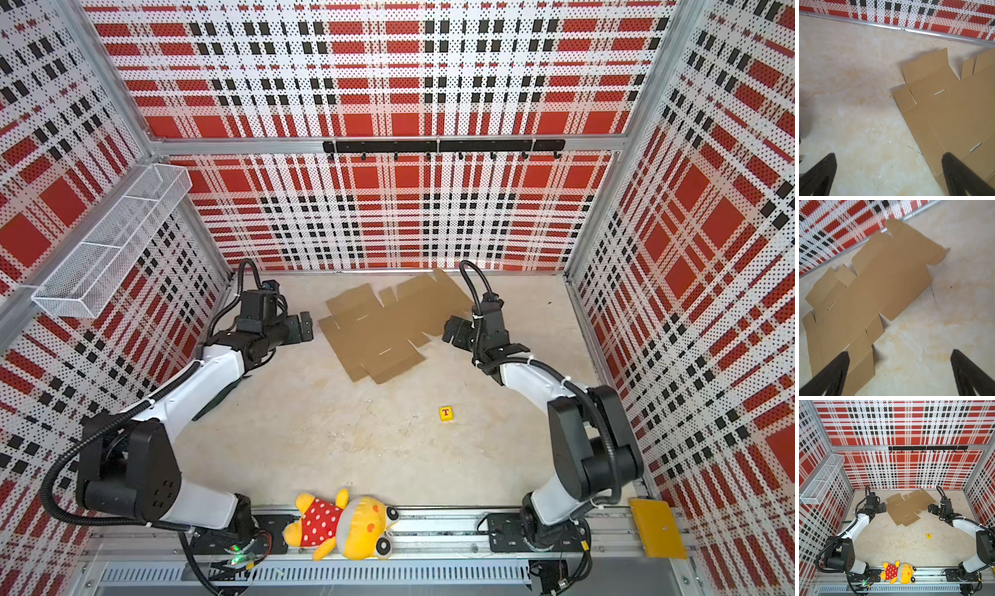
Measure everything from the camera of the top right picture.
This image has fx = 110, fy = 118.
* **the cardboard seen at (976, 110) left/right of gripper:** right
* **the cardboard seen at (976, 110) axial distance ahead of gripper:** 18.4 cm
